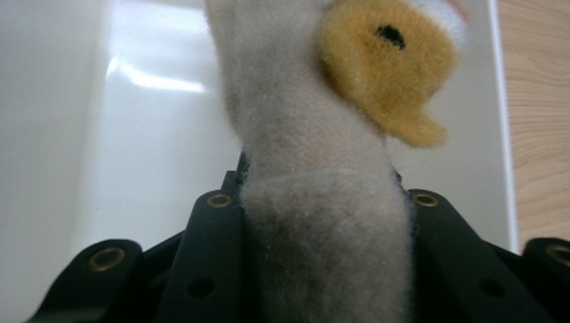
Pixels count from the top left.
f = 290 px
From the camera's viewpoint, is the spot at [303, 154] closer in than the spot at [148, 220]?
Yes

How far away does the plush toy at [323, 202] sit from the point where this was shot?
Approximately 6.7 cm

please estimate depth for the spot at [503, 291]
Approximately 5.2 cm

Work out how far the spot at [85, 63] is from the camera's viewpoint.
Approximately 17.4 cm

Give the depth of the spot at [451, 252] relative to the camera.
Approximately 6.2 cm

